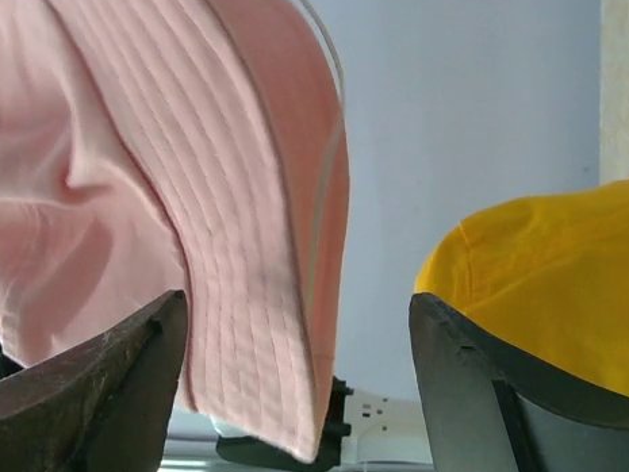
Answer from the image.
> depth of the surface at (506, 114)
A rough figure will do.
0.78 m
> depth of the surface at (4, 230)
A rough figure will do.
0.21 m
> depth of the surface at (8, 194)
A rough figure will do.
0.20 m
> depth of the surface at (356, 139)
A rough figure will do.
0.82 m
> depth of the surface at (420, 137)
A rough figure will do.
0.81 m
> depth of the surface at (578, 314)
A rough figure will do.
0.20 m
